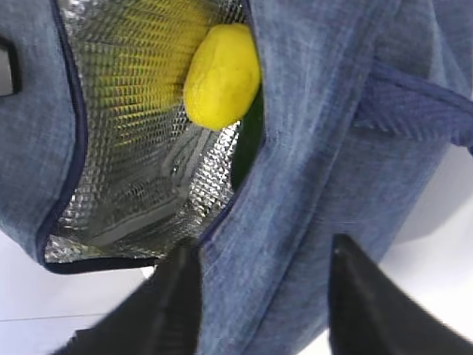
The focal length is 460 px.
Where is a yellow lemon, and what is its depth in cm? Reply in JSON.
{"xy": [222, 76], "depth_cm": 28.3}
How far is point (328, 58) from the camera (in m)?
0.125
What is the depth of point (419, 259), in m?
0.263
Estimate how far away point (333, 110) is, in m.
0.126
